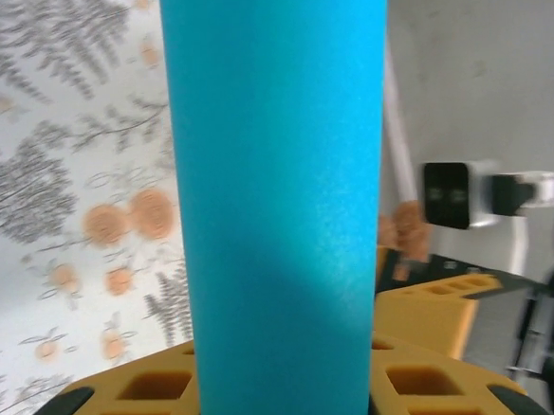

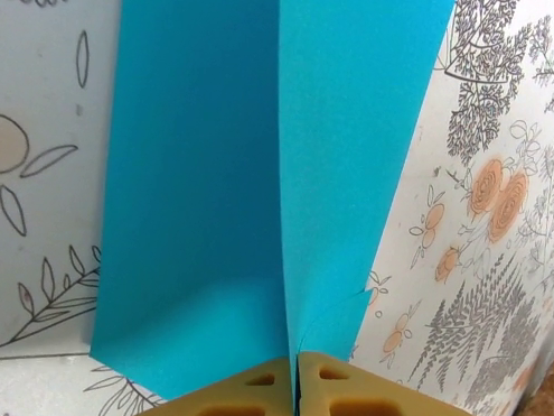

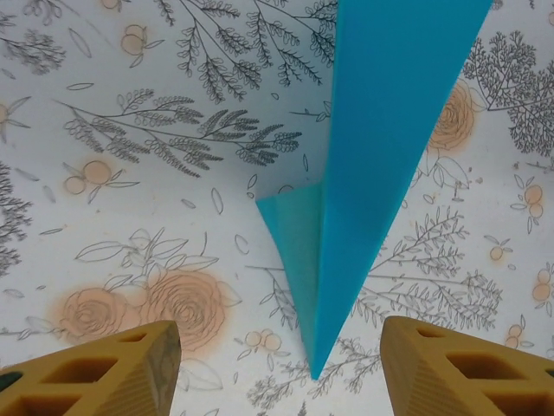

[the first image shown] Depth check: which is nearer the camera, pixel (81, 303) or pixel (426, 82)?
Looks like pixel (81, 303).
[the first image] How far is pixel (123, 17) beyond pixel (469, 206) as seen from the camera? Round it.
About 0.07 meters further away.
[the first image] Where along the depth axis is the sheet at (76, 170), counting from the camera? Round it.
0.24 meters or so.
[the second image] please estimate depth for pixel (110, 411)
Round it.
That's 0.10 meters.
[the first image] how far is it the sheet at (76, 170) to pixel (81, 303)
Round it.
Around 0.09 meters, point to point.
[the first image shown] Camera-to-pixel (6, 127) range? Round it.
Roughly 0.21 meters from the viewpoint.
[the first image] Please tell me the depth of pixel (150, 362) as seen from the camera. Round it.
I'd say 0.07 meters.
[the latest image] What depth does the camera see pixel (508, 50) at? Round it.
Approximately 0.19 meters.
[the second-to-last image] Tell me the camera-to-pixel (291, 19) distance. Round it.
0.09 meters from the camera.
